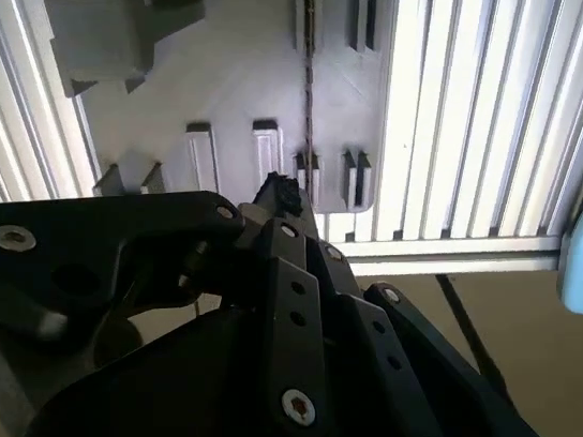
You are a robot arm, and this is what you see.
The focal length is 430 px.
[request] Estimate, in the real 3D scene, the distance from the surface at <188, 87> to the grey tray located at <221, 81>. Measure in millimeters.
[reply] 23 millimeters
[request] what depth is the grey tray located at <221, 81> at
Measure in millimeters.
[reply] 282 millimeters
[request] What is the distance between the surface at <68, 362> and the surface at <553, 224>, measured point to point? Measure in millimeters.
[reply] 382 millimeters
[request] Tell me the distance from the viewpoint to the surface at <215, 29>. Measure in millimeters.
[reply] 265 millimeters
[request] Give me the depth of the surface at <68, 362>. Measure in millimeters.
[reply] 65 millimeters
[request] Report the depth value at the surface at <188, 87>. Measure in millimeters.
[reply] 283 millimeters
